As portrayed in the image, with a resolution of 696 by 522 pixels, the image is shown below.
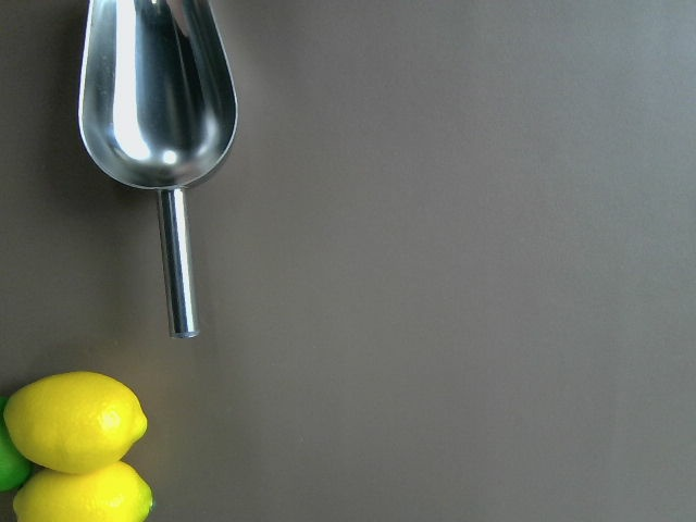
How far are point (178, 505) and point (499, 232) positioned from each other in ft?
1.083

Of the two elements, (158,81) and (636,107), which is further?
(636,107)

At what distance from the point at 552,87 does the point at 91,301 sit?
0.371 meters

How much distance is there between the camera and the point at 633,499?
0.426 meters

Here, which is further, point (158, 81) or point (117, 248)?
point (117, 248)

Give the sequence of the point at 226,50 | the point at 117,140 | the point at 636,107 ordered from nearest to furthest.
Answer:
the point at 117,140
the point at 226,50
the point at 636,107

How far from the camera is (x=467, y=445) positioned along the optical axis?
407mm

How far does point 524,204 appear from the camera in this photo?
14.91 inches

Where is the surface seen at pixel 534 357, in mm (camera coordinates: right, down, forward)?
(147, 78, 399)

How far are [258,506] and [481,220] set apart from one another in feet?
0.940

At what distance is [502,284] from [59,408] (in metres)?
0.323

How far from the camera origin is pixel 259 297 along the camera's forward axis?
1.235 ft

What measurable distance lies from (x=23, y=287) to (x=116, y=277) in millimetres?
67

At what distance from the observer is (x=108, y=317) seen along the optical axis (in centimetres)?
37.1

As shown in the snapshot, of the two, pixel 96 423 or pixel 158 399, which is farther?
pixel 158 399

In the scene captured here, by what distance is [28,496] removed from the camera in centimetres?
34.0

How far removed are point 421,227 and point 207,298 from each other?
0.551 ft

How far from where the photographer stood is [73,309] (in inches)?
14.51

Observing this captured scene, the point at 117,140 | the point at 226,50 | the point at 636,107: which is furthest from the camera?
the point at 636,107

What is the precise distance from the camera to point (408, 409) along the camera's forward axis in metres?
0.399

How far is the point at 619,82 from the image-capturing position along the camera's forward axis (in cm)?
36.8

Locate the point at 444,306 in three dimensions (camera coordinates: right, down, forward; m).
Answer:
(0.073, 0.036, 0.387)

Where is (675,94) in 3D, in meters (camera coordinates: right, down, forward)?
(0.243, -0.123, 0.373)
